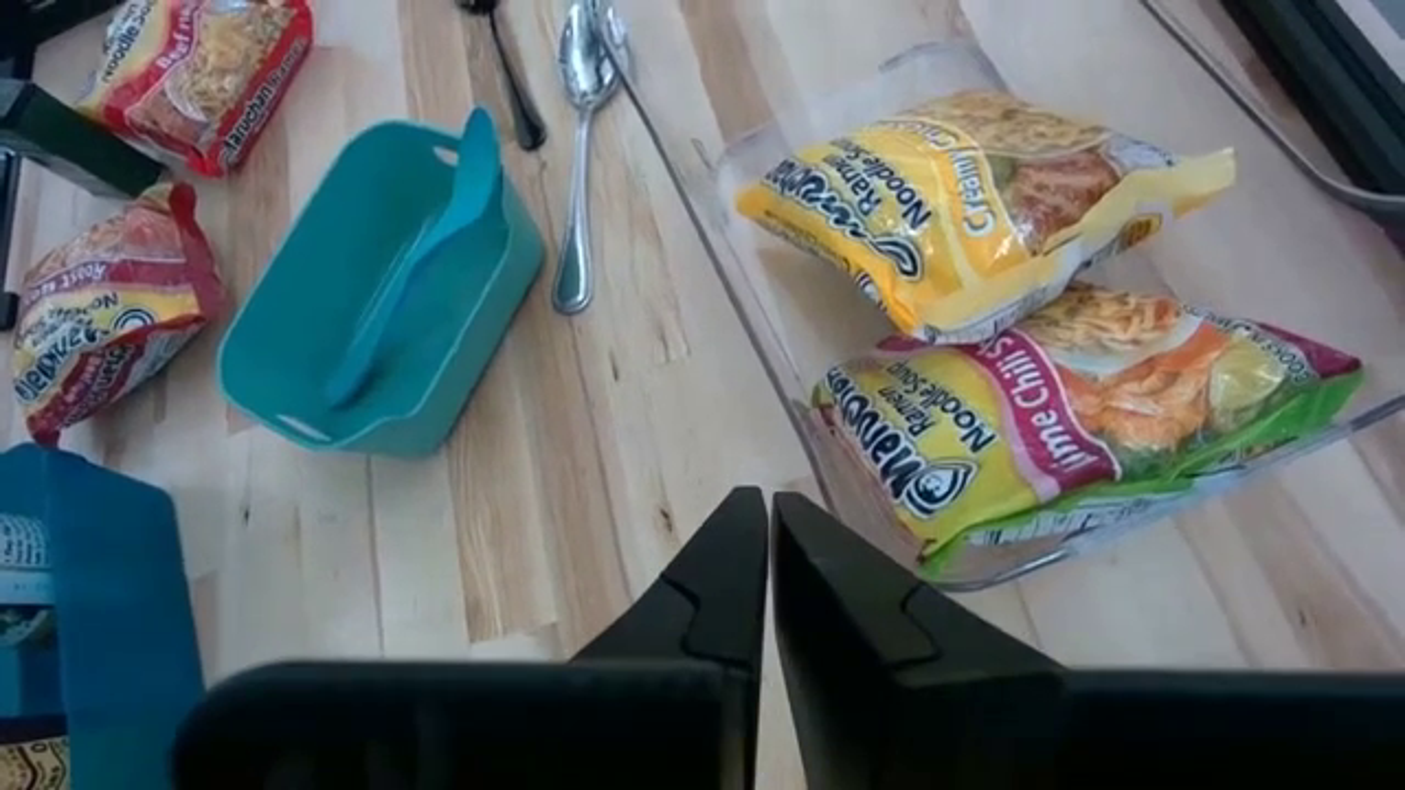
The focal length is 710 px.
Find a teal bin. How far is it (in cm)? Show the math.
Pixel: (387, 185)
Edge pixels: (289, 237), (488, 361)
Apparent size = sqrt((488 - 289)^2 + (361 - 237)^2) = 234 px
Real size ≈ 11.4 cm
Depth = focal length * real size / apparent size = 710 * 11.4 / 234 = 34.6 cm
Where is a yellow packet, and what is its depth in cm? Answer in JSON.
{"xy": [978, 196], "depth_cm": 22.8}
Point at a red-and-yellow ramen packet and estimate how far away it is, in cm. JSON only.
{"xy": [1017, 431], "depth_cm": 19.6}
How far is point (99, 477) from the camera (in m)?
0.350
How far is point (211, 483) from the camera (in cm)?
38.4
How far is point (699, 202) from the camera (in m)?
0.355
